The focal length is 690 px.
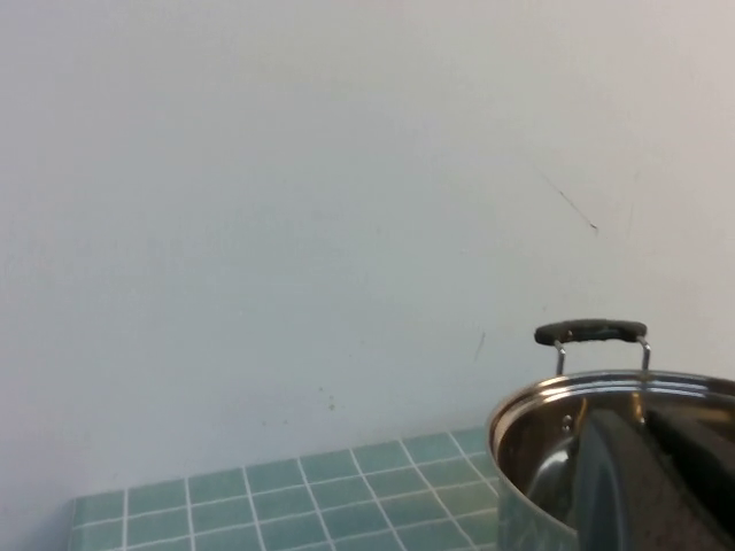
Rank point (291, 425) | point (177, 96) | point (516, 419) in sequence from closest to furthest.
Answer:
point (516, 419) → point (177, 96) → point (291, 425)

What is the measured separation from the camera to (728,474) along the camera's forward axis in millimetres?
88

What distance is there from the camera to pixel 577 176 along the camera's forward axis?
64.5 cm

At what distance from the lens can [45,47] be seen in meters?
0.51

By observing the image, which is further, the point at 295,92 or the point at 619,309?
the point at 619,309

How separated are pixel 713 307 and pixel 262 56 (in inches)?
20.63

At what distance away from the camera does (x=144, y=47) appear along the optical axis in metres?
0.52

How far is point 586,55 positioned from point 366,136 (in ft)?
0.68

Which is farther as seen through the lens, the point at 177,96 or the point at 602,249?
the point at 602,249

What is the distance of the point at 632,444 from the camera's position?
0.10 meters

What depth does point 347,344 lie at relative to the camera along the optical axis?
0.64 metres

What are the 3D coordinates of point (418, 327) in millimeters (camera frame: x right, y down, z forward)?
(52, 41, 651)

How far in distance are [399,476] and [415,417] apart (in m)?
0.07

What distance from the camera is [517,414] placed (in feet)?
1.48

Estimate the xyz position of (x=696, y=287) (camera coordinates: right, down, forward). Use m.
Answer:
(0.343, 0.003, 0.720)

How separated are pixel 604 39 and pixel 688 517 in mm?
608

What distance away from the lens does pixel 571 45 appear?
0.60m

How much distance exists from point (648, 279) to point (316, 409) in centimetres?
35.6

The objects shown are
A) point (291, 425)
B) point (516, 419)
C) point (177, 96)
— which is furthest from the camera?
point (291, 425)

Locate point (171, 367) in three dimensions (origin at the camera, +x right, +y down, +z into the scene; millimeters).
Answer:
(-164, 71, 596)

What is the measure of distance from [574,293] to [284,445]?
317mm

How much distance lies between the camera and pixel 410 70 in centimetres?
57.8
